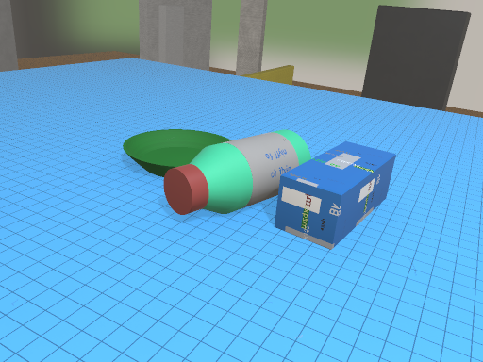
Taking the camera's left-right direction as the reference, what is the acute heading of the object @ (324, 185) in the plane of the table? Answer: around 54°
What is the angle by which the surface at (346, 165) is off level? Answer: around 0°
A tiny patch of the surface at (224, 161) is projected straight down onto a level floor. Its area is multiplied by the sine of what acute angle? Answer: around 49°
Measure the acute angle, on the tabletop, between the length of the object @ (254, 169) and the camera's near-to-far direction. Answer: around 44°
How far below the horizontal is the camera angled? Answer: around 23°
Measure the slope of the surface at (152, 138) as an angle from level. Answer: around 49°
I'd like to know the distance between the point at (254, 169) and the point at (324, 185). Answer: around 1.9 inches
